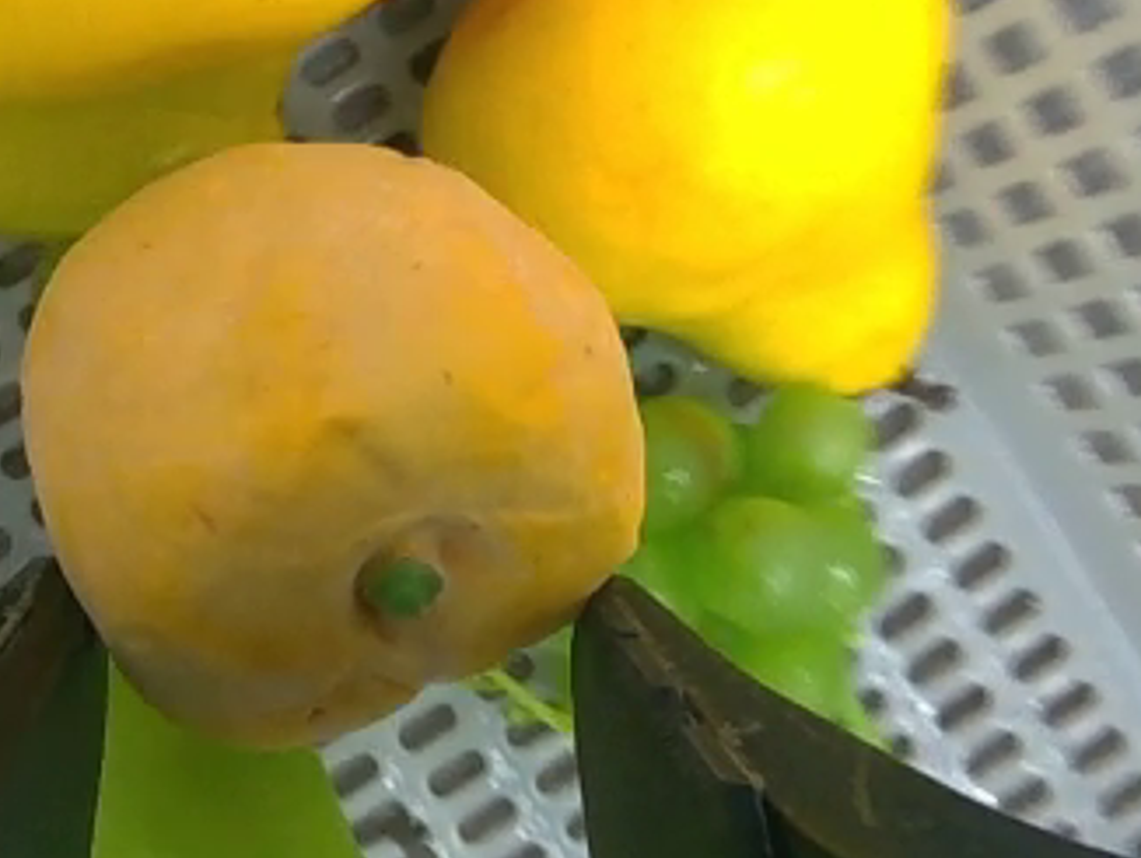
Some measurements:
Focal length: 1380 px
In the comparison between the green fruit at <691, 439> and the orange-yellow fruit at <334, 421>, the closer to the camera is the orange-yellow fruit.
The orange-yellow fruit at <334, 421> has a width of 5.6 centimetres.
The distance between the lens and the yellow fruit at <691, 75> is 16.1 centimetres.
